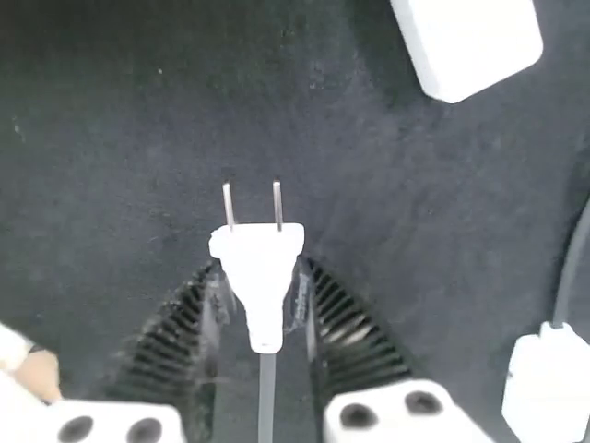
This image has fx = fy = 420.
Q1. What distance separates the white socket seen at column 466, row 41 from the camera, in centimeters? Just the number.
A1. 11.9

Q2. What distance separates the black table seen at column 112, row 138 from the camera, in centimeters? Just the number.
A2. 13.8

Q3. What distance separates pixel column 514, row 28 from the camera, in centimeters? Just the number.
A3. 11.8

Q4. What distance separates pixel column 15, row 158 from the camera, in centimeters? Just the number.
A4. 13.8

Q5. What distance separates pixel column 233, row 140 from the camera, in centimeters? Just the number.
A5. 14.2

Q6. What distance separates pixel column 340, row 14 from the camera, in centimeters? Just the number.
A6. 13.0

